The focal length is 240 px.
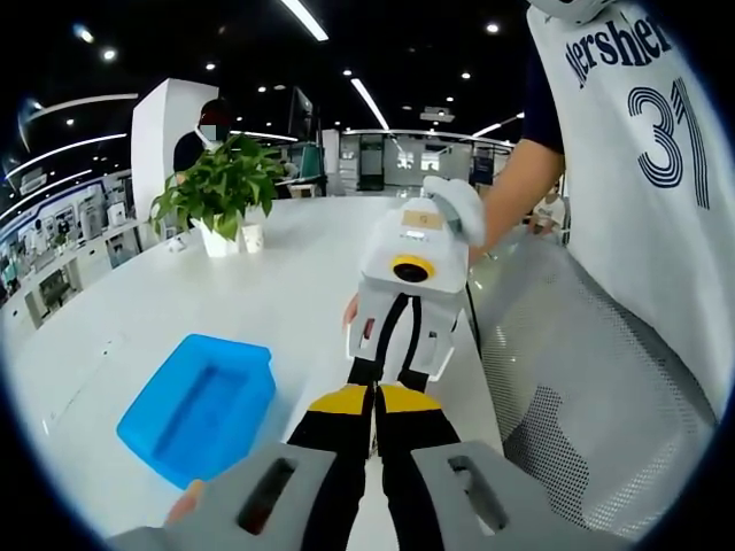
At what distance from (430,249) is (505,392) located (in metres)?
0.217

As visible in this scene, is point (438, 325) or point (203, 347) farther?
point (203, 347)

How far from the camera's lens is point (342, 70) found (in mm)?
2774

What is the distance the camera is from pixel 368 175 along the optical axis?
16.932 ft

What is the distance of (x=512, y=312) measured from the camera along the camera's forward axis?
287 millimetres

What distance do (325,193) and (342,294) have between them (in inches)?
62.85

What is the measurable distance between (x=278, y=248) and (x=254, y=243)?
7.4 cm

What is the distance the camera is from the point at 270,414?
0.206 meters

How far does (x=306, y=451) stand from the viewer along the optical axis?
0.180ft

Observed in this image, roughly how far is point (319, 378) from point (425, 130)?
19.085 ft

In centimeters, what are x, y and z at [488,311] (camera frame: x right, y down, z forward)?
(17.7, 5.1, 33.4)

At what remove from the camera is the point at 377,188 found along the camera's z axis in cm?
524.7

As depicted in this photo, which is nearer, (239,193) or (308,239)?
(239,193)

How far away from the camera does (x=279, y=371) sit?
26.3 centimetres

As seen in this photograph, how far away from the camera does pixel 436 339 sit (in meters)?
0.182

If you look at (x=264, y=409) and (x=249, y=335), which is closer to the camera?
(x=264, y=409)

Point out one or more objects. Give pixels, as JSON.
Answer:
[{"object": "potted plant", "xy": [225, 189]}, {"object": "numbered jersey", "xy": [643, 172]}]

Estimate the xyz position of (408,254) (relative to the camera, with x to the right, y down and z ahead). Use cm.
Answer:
(2.2, -1.4, 14.7)
